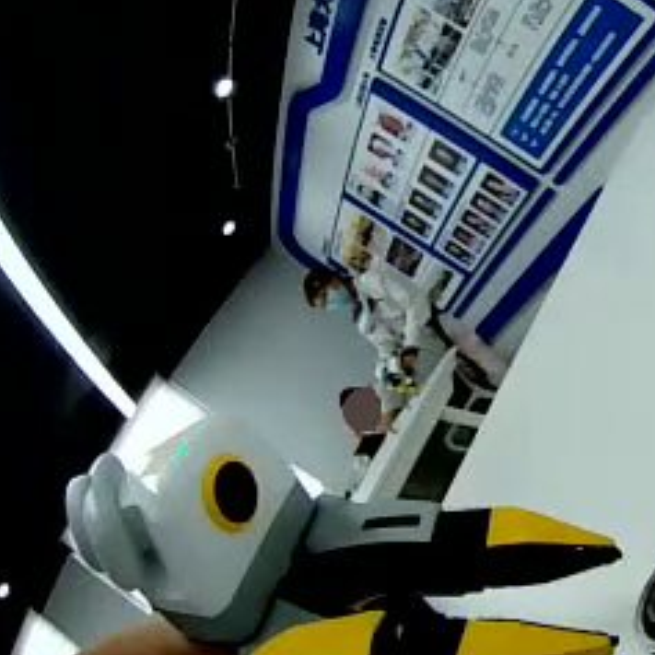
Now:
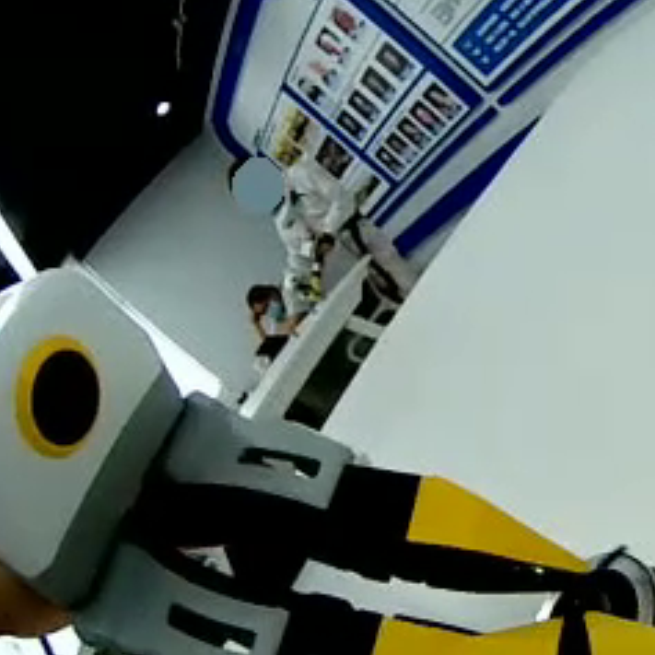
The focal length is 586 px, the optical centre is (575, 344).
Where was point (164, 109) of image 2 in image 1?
[230, 228]
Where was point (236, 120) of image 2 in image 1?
[301, 231]
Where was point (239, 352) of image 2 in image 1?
[336, 454]
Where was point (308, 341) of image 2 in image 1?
[407, 435]
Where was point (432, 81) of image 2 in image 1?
[487, 171]
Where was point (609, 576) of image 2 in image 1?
out of view
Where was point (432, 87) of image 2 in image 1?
[488, 176]
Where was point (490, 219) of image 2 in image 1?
[566, 304]
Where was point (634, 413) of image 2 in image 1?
out of view
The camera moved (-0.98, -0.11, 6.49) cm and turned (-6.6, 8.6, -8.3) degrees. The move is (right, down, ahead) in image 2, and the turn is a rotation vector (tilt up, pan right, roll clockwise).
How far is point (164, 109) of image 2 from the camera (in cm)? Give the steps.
In image 1: (230, 228)
Lens distortion: too large to triangulate
Depth by eye ≈ 311.5 cm
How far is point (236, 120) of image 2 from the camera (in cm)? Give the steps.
In image 1: (301, 231)
Lens distortion: too large to triangulate
Depth by eye ≈ 351.7 cm
